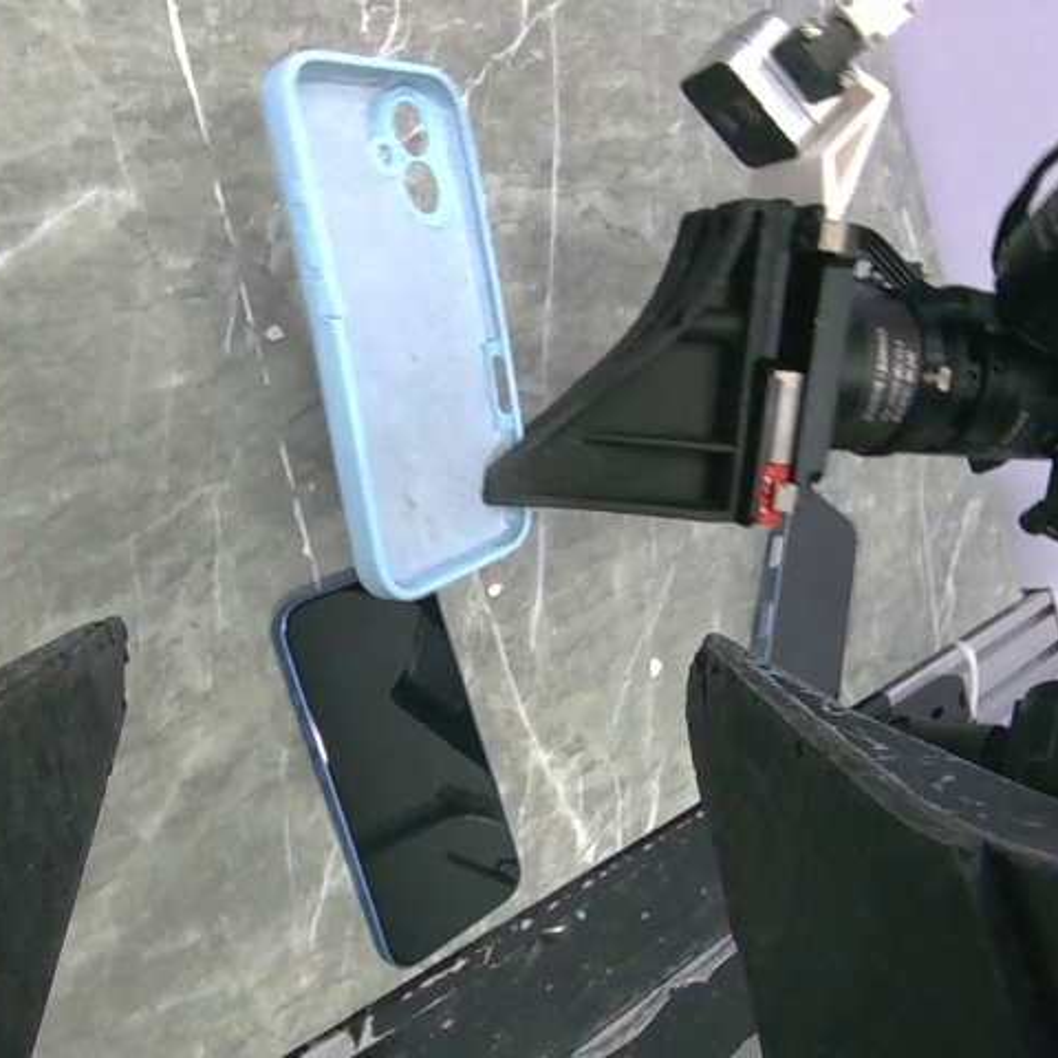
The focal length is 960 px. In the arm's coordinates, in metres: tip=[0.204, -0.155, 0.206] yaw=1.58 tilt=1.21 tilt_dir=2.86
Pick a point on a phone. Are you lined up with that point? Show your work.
Phone: pixel (366, 649)
Spot straight below the gripper: (53, 697)
Offset right in the image ~ 0.111 m
Offset up in the image ~ 0.023 m
Image right, in the arm's axes = (cos(yaw), sin(yaw)) = (cos(1.58), sin(1.58)) = (-0.009, 1.000)
Image up, in the arm's axes = (-sin(yaw), cos(yaw)) = (-1.000, -0.009)
Move = offset right * image right + offset up * image up = 0.111 * (-0.009, 1.000) + 0.023 * (-1.000, -0.009) = (-0.024, 0.111) m
New position = tip + move = (0.204, -0.155) + (-0.024, 0.111) = (0.180, -0.044) m
Length of the move = sqrt((-0.024)**2 + 0.111**2) = 0.114 m
Lined up (within 0.02 m)? 0.114 >= 0.02, so no
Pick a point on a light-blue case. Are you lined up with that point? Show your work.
Light-blue case: pixel (380, 181)
Spot straight below the gripper: (53, 697)
Offset right in the image ~ 0.048 m
Offset up in the image ~ 0.147 m
Image right, in the arm's axes = (cos(yaw), sin(yaw)) = (cos(1.58), sin(1.58)) = (-0.009, 1.000)
Image up, in the arm's axes = (-sin(yaw), cos(yaw)) = (-1.000, -0.009)
Move = offset right * image right + offset up * image up = 0.048 * (-0.009, 1.000) + 0.147 * (-1.000, -0.009) = (-0.147, 0.047) m
New position = tip + move = (0.204, -0.155) + (-0.147, 0.047) = (0.057, -0.108) m
Length of the move = sqrt((-0.147)**2 + 0.047**2) = 0.154 m
Lined up (within 0.02 m)? 0.154 >= 0.02, so no
